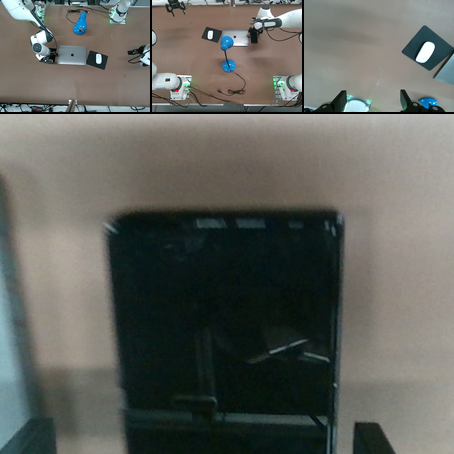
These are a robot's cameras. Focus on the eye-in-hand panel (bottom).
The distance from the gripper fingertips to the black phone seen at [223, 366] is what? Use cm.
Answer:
2.9
